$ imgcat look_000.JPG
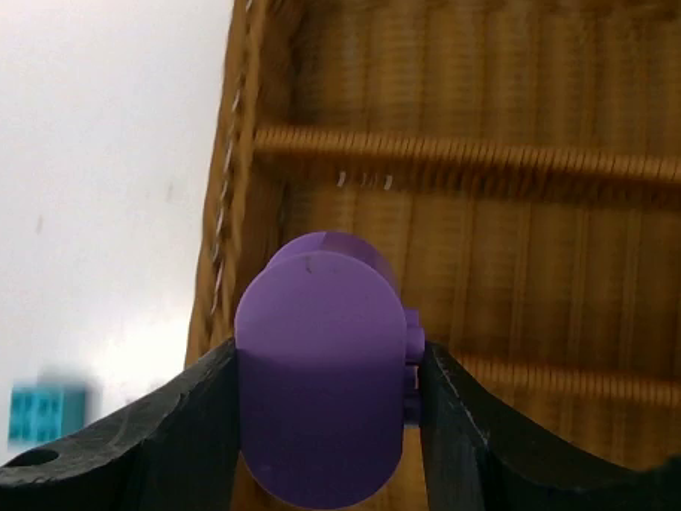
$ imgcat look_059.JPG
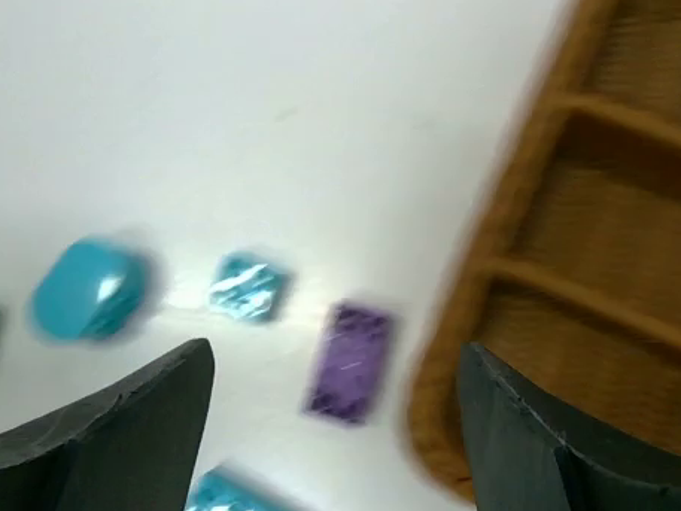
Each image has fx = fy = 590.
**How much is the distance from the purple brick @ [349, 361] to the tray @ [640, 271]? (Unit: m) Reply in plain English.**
A string stretched from the purple brick @ [349, 361] to the tray @ [640, 271] would measure 0.163 m.

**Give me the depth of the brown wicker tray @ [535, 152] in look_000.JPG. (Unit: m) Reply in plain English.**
Judging by eye, the brown wicker tray @ [535, 152] in look_000.JPG is 0.236 m from the camera.

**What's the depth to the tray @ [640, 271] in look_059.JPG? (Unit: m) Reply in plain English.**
The tray @ [640, 271] in look_059.JPG lies at roughly 0.308 m from the camera.

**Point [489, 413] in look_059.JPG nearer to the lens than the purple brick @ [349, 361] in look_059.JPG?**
Yes

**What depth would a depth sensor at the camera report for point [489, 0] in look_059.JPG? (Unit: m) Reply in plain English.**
The camera is separated from point [489, 0] in look_059.JPG by 0.342 m.

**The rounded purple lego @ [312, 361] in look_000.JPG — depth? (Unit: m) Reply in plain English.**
From where the picture was taken, the rounded purple lego @ [312, 361] in look_000.JPG is about 0.132 m away.

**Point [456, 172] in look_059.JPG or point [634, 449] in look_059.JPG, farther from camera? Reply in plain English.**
Of point [456, 172] in look_059.JPG and point [634, 449] in look_059.JPG, the one sitting further away is point [456, 172] in look_059.JPG.

